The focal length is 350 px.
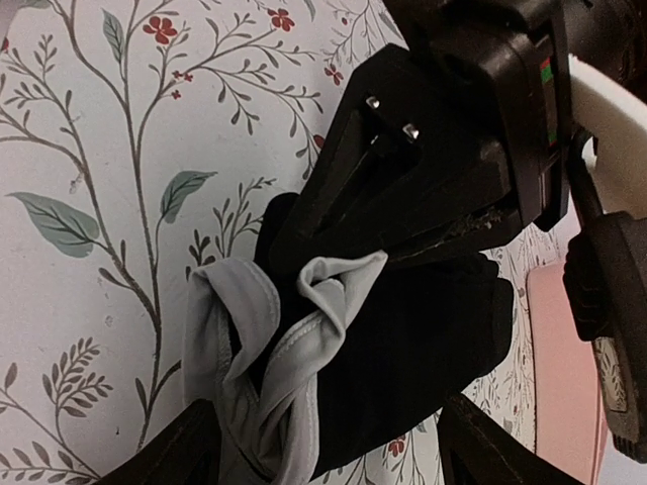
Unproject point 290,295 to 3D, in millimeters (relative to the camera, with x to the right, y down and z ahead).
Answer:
(-11, 18, 110)

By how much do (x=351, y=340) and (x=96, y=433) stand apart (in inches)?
4.20

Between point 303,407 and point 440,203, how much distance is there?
0.070 metres

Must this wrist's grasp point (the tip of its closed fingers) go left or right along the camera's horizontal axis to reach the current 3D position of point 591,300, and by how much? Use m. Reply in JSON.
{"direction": "right", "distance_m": 0.057}

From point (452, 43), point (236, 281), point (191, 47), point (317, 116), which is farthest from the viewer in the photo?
point (317, 116)

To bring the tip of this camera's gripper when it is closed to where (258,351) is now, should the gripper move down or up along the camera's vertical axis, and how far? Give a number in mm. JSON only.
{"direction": "up", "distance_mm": 21}

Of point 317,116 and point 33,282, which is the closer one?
point 33,282

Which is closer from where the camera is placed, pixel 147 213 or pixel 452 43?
pixel 452 43

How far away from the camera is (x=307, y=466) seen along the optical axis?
92 millimetres

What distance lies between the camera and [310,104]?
0.170 meters

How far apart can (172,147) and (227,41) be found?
0.066 m

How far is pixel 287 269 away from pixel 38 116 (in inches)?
4.02

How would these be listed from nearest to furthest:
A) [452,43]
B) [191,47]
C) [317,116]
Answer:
[452,43], [191,47], [317,116]

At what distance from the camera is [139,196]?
105mm

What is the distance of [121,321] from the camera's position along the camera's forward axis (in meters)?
0.093

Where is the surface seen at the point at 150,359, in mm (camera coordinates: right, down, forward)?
(-56, 38, 97)

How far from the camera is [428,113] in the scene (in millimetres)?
85

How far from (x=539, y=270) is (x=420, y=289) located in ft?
0.827

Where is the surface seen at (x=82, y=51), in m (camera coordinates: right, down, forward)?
(-0.092, -0.072, 0.095)

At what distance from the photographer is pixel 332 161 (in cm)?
11.2

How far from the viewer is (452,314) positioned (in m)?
0.187

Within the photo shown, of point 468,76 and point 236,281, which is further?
point 236,281

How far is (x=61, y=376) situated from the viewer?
0.250ft

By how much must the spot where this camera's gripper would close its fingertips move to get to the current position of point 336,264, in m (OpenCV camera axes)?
(0.002, -0.045, 0.005)

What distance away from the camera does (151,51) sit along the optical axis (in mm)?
115

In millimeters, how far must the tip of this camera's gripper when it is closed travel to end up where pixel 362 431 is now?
57

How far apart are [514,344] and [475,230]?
0.259 meters
